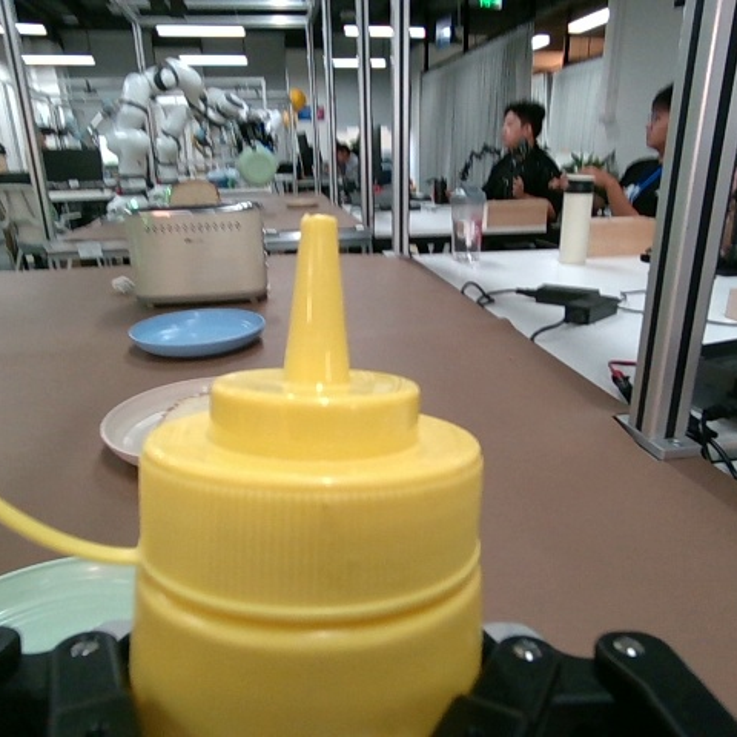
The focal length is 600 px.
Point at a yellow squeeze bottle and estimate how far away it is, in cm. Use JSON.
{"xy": [309, 605], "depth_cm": 7.8}
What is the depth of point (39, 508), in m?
0.473
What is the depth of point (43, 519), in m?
0.459
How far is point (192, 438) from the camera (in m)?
0.091
